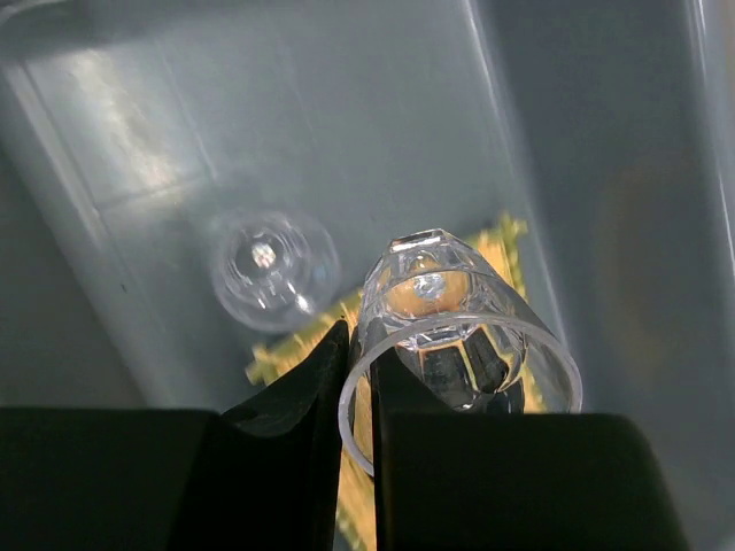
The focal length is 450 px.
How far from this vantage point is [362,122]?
307 mm

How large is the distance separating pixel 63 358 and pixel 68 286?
0.138 feet

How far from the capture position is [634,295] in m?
0.324

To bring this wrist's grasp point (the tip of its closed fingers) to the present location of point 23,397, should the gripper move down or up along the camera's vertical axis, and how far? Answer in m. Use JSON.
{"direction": "down", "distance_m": 0.052}

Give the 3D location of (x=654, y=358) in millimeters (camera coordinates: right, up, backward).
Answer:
(206, -64, -332)

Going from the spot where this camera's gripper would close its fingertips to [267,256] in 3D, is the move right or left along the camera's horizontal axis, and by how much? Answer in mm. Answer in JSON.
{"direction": "left", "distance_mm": 66}

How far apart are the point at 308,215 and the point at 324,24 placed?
4.85 inches

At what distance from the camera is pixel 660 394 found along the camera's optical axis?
34.0 cm

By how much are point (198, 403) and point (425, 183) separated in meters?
0.215

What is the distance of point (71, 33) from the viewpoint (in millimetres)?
237

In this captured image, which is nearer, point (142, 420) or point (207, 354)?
point (142, 420)

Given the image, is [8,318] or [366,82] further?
[366,82]

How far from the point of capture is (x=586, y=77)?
0.285 m

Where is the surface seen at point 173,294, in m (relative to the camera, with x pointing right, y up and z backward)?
(-0.124, -0.013, -0.272)

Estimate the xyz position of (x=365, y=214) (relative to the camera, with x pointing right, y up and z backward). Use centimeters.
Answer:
(-0.8, 4.1, -31.6)

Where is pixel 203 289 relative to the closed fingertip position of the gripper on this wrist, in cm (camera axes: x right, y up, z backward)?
(-10.2, 0.8, -13.0)

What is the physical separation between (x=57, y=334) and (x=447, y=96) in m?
0.295

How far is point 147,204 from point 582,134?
0.928ft

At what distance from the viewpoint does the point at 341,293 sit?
0.315m

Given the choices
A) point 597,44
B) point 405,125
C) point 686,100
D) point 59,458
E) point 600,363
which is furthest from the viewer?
point 600,363

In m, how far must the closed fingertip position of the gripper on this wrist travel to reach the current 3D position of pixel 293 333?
0.165

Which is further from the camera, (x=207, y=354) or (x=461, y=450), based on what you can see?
(x=207, y=354)

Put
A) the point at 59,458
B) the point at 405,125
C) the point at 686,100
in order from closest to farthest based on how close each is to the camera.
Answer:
the point at 59,458, the point at 686,100, the point at 405,125

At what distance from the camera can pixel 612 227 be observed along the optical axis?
1.036ft

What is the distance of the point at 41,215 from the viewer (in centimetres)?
24.3

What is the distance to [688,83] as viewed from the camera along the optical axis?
0.784 ft

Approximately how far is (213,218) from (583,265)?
0.904ft
